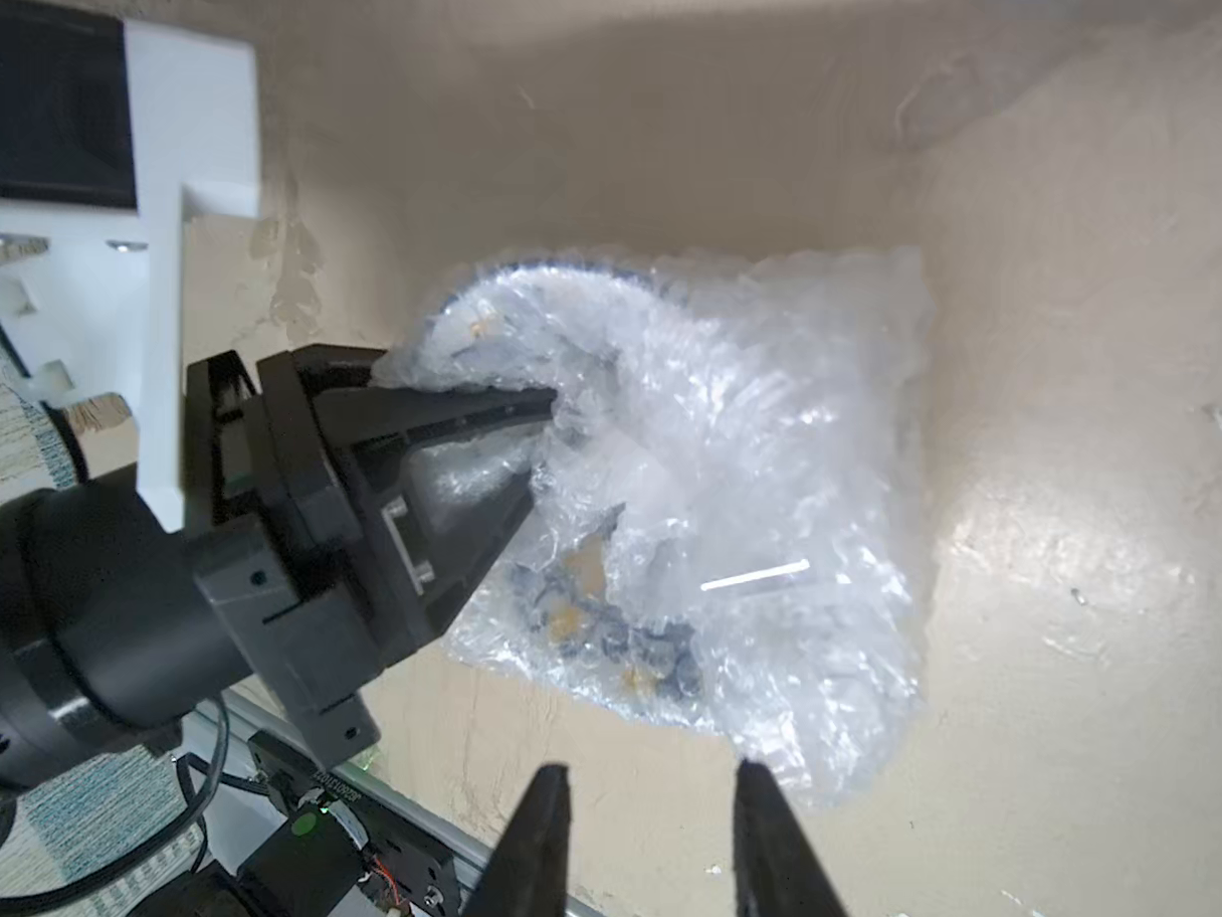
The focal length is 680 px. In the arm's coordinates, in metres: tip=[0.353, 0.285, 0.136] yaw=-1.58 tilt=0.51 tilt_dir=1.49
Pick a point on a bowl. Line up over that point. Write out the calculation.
Bowl: at (595, 606)
Spot straight below the gripper: (864, 453)
Error right in the picture ≈ -0.057 m
Error up in the picture ≈ -0.036 m
Picture right, in the arm's axes = (cos(yaw), sin(yaw)) = (cos(-1.58), sin(-1.58)) = (-0.009, -1.000)
Picture up, in the arm's axes = (-sin(yaw), cos(yaw)) = (1.000, -0.009)
Move = error right × picture right + error up × picture up = -0.057 × (-0.009, -1.000) + (-0.036) × (1.000, -0.009) = (-0.035, 0.057) m
Target = tip + move = (0.353, 0.285) + (-0.035, 0.057) = (0.318, 0.342) m
Length of the move = √((-0.035)² + 0.057²) = 0.067 m
Lined up before the move (within 0.02 m)? 0.067 ≥ 0.02, so no
